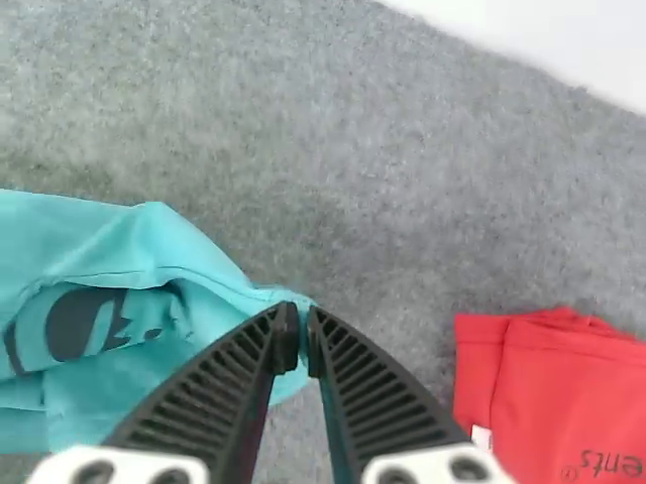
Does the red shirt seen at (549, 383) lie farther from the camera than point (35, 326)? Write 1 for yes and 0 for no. 1
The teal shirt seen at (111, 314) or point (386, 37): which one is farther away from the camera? Point (386, 37), I'd say.
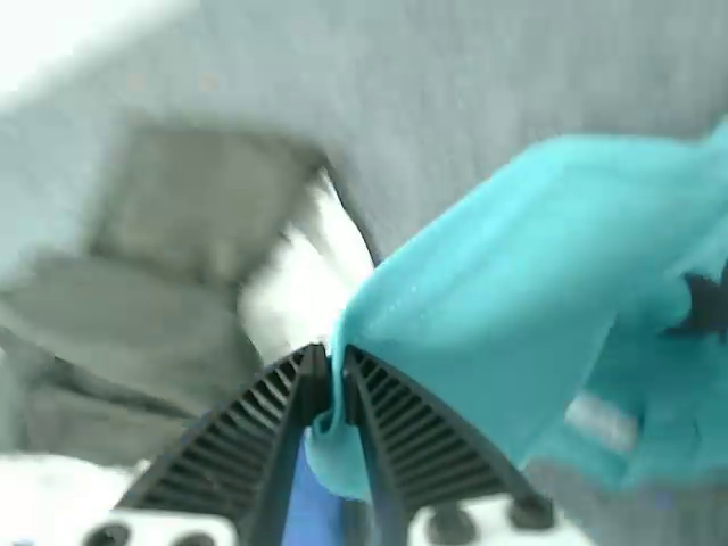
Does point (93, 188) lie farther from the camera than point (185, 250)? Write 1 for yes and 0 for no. 1
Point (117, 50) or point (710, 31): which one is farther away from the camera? Point (117, 50), I'd say.
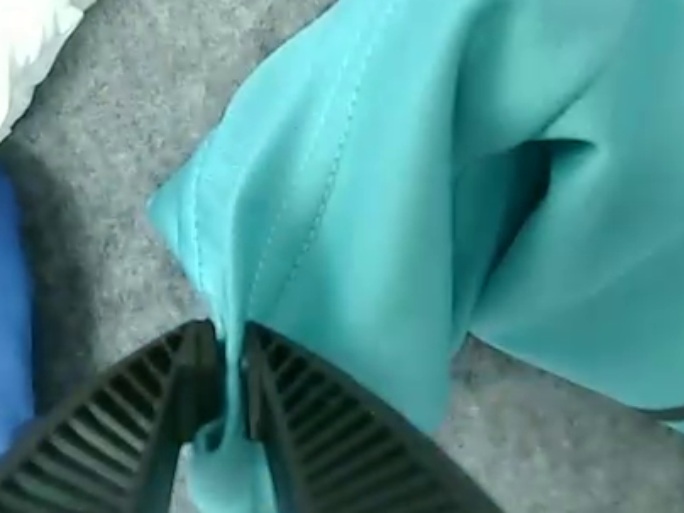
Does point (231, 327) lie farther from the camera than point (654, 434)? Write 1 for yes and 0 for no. 0
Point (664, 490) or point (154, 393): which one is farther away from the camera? Point (664, 490), I'd say.
